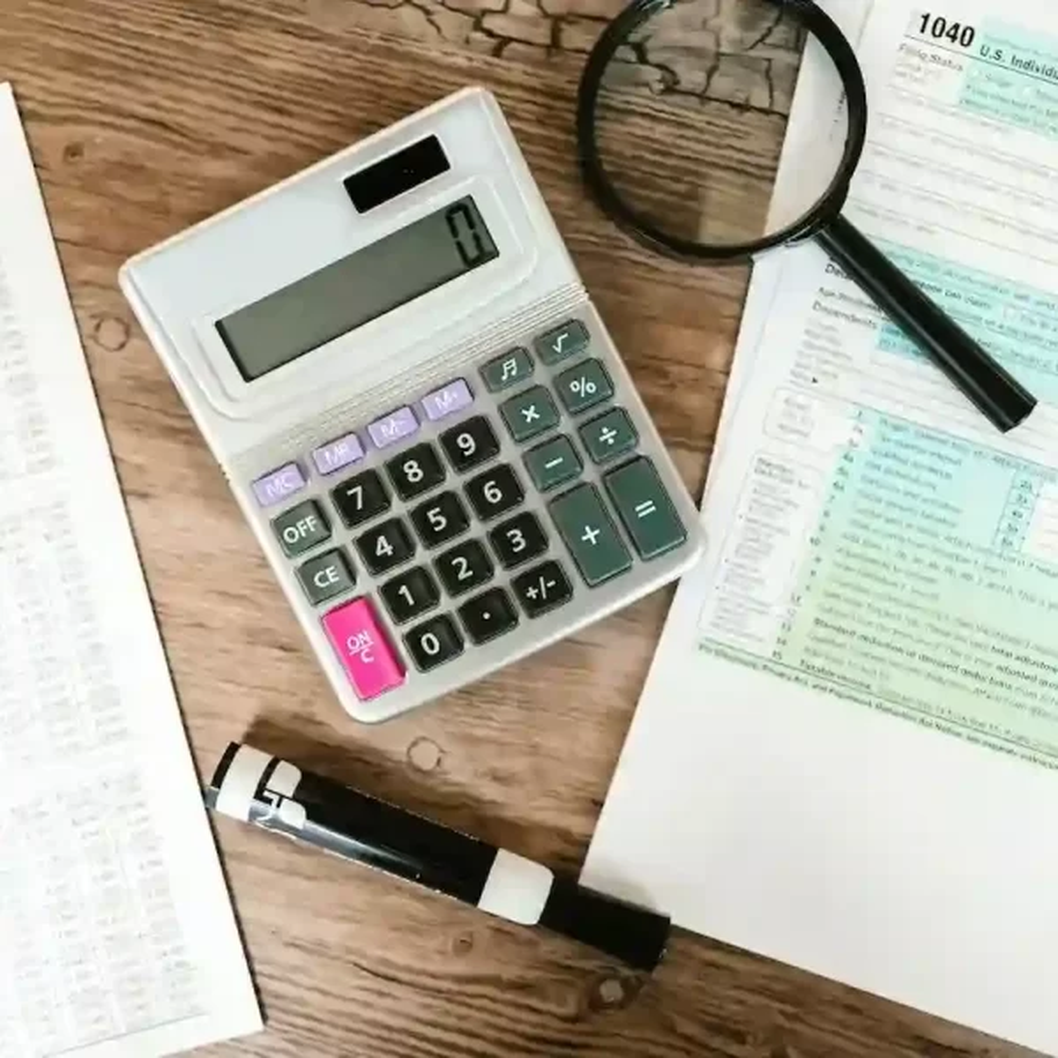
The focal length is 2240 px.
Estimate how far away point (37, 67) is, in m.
0.61
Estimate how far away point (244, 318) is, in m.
0.58
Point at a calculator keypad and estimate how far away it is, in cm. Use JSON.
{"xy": [469, 510], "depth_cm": 58.9}
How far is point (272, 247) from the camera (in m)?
0.58
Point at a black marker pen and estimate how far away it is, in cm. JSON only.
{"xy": [429, 856], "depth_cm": 59.9}
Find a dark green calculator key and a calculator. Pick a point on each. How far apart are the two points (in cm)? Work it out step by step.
Dark green calculator key: pixel (646, 508), depth ≈ 58.7 cm
Calculator: pixel (417, 406), depth ≈ 59.0 cm
Offset in the image plane ≈ 6.6 cm
Depth offset = 59.0 − 58.7 = 0.3 cm
Distance = √(offset in the image plane² + depth offset²) = √(6.6² + 0.3²) = 6.6 cm
